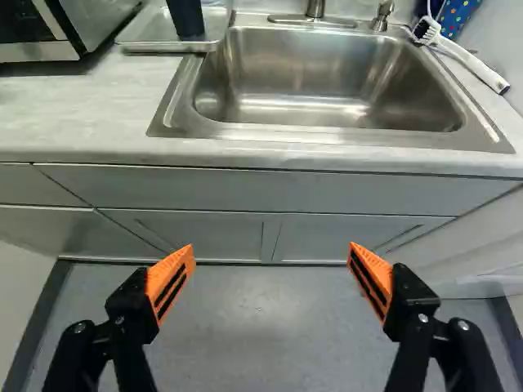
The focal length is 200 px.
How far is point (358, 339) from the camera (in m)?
0.935
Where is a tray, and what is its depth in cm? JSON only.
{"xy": [134, 38], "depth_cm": 41.6}
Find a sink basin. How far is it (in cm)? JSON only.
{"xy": [327, 81], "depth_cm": 63.8}
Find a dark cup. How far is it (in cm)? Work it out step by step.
Location: (187, 19)
Edge pixels: (173, 21), (203, 17)
Span in pixels = √((203 − 173)² + (21 − 17)²) = 30 px
Physical span ≈ 6.8 cm
Distance = focal length × physical span / span in pixels = 200 × 6.8 / 30 = 45.3 cm
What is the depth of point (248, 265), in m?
1.064
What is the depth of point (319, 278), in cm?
105.8
